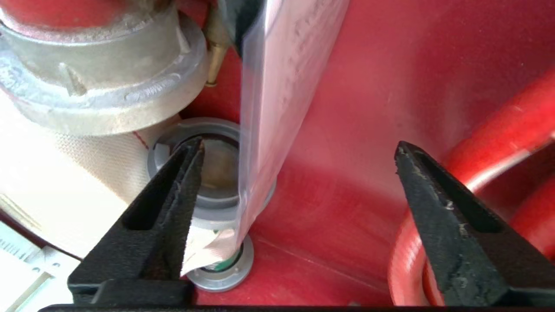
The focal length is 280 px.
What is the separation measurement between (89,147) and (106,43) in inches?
3.77

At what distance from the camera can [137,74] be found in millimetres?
131

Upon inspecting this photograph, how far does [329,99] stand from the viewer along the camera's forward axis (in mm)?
210

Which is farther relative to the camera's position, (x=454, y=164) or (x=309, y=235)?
(x=309, y=235)

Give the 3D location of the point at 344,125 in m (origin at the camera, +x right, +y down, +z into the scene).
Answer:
(0.052, -0.024, 0.221)

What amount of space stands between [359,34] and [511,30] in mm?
76

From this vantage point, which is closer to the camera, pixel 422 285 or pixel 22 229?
pixel 422 285

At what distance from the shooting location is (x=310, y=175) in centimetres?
28.2

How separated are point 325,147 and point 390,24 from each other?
0.11m

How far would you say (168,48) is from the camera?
13.7 cm

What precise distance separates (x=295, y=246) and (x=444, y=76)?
1.017 feet

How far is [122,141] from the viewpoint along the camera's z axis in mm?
200

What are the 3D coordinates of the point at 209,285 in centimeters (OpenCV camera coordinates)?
(-9.5, 17.8, 38.1)

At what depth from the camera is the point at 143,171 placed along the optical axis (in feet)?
0.70

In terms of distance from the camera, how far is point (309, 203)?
0.32 metres

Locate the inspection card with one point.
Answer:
[277, 108]

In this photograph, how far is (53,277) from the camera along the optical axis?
34.3 centimetres

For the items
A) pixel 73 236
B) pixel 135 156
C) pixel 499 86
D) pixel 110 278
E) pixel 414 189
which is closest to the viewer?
pixel 110 278
